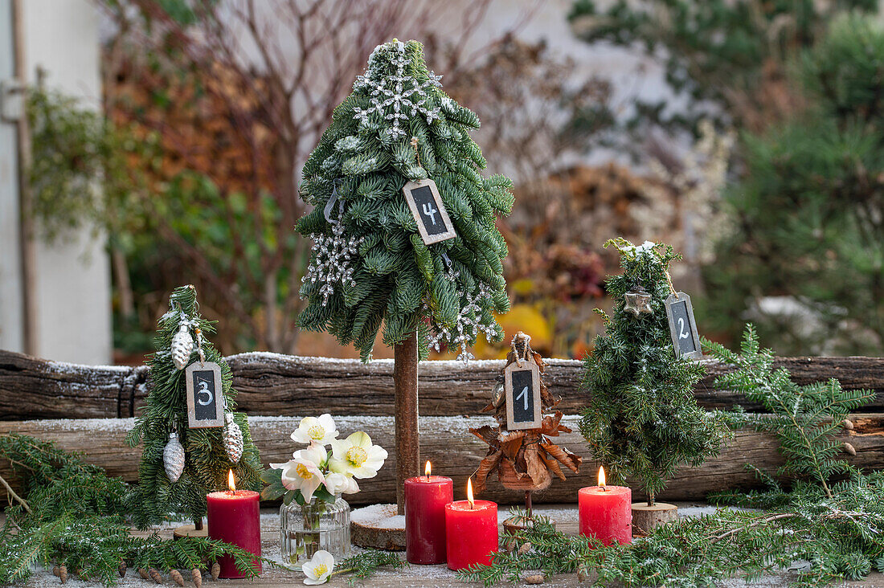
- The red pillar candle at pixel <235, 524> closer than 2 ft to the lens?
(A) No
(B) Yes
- (A)
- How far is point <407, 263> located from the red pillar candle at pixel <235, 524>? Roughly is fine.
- 1 ft
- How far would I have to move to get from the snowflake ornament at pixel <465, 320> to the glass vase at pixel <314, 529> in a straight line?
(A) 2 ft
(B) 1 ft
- (B)
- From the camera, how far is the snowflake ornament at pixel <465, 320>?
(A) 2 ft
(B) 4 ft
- (B)
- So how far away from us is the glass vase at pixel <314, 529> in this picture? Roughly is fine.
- 4 ft
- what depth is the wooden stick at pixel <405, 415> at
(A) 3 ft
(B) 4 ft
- (B)
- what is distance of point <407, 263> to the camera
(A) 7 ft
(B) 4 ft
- (B)
